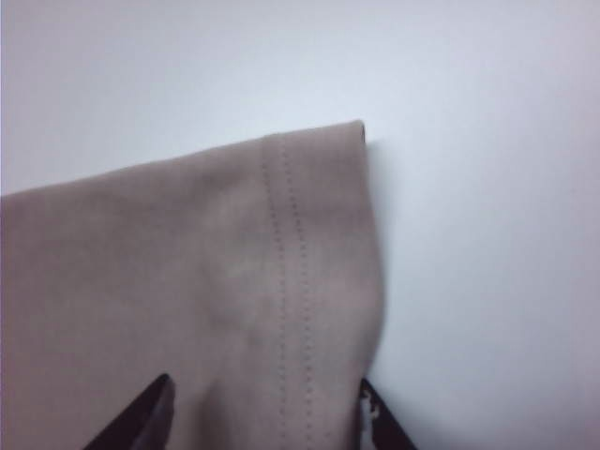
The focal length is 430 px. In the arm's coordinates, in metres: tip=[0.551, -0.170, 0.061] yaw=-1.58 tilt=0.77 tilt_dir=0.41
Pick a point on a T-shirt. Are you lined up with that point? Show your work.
T-shirt: at (295, 300)
Spot straight below the gripper: (276, 384)
Offset right in the picture ≈ 0.004 m
Offset up in the picture ≈ 0.019 m
Picture right, in the arm's axes = (cos(yaw), sin(yaw)) = (cos(-1.58), sin(-1.58)) = (-0.009, -1.000)
Picture up, in the arm's axes = (-sin(yaw), cos(yaw)) = (1.000, -0.009)
Move = offset right × picture right + offset up × picture up = 0.004 × (-0.009, -1.000) + 0.019 × (1.000, -0.009) = (0.019, -0.004) m
New position = tip + move = (0.551, -0.170) + (0.019, -0.004) = (0.570, -0.174) m
Distance to move = √(0.019² + (-0.004)²) = 0.019 m
Lined up (within 0.02 m)? 0.019 < 0.02, so yes
